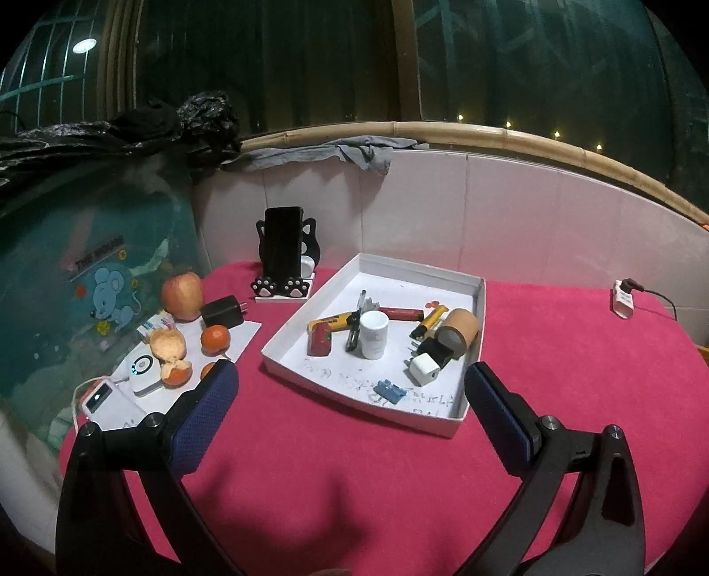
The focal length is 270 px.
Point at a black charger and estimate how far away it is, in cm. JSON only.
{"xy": [223, 311], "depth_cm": 39.7}
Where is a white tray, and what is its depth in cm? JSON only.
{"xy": [481, 293], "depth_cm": 43.9}
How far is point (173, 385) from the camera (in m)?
0.295
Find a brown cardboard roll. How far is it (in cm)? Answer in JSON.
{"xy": [460, 333], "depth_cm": 32.6}
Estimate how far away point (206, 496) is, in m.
0.191
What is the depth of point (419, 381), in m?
0.310
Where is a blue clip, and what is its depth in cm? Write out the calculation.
Location: (390, 391)
Endpoints: (376, 383), (402, 398)
Apparent size = sqrt((402 - 376)**2 + (398 - 383)**2) = 30 px
Real size ~ 3.5 cm
Distance = focal length * real size / apparent size = 270 * 3.5 / 30 = 31.5 cm
